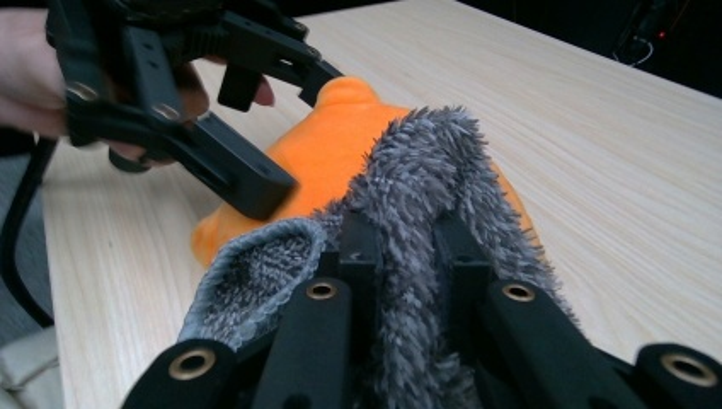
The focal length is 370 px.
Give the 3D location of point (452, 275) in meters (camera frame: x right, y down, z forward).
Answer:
(0.018, 0.014, 0.072)

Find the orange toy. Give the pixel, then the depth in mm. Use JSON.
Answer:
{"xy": [339, 140], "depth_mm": 141}

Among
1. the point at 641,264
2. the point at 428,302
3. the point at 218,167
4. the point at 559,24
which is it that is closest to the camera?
the point at 428,302

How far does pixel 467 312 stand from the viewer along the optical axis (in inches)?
2.91

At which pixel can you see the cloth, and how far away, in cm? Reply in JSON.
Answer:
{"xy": [416, 162], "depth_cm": 9.1}

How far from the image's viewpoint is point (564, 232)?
24.6 centimetres

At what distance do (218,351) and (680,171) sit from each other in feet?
1.229

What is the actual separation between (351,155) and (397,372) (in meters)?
0.078

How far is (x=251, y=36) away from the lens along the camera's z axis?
17.9 centimetres

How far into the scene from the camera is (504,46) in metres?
0.485

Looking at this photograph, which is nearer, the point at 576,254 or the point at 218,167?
the point at 218,167

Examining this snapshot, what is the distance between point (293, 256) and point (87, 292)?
0.173 meters

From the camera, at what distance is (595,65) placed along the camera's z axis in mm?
449

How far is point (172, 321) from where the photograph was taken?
0.625 feet

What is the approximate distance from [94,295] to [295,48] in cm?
17.0

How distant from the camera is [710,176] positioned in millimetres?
296

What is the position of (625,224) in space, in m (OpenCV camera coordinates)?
(0.183, 0.014, 0.253)

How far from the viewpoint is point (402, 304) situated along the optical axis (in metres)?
0.077

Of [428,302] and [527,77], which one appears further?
[527,77]
